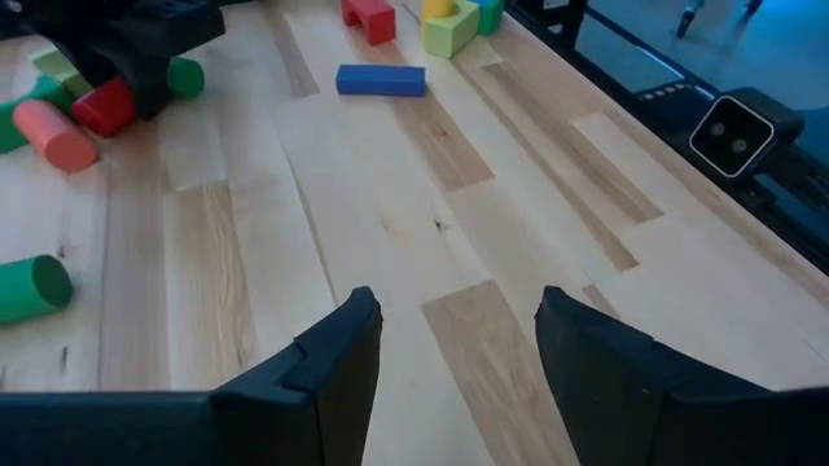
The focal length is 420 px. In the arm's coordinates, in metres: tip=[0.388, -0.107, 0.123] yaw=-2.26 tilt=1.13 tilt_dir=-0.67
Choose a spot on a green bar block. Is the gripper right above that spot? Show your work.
Green bar block: at (35, 285)
Where the gripper would land: (450, 450)
Error right in the image ≈ -0.209 m
Error up in the image ≈ 0.068 m
Image right, in the arm's axes = (cos(yaw), sin(yaw)) = (cos(-2.26), sin(-2.26)) = (-0.636, -0.772)
Image up, in the arm's axes = (-sin(yaw), cos(yaw)) = (0.772, -0.636)
Move = error right × image right + error up × image up = -0.209 × (-0.636, -0.772) + 0.068 × (0.772, -0.636) = (0.185, 0.118) m
Goal = tip + move = (0.388, -0.107) + (0.185, 0.118) = (0.573, 0.011) m
Distance to move = √(0.185² + 0.118²) = 0.219 m
Lined up (within 0.02 m)? 0.219 ≥ 0.02, so no
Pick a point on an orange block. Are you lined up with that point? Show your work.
Orange block: at (47, 128)
Where the gripper would land: (450, 450)
Error right in the image ≈ -0.267 m
Error up in the image ≈ 0.189 m
Image right, in the arm's axes = (cos(yaw), sin(yaw)) = (cos(-2.26), sin(-2.26)) = (-0.636, -0.772)
Image up, in the arm's axes = (-sin(yaw), cos(yaw)) = (0.772, -0.636)
Move = error right × image right + error up × image up = -0.267 × (-0.636, -0.772) + 0.189 × (0.772, -0.636) = (0.316, 0.086) m
Goal = tip + move = (0.388, -0.107) + (0.316, 0.086) = (0.704, -0.021) m
Distance to move = √(0.316² + 0.086²) = 0.327 m
Lined up (within 0.02 m)? 0.327 ≥ 0.02, so no
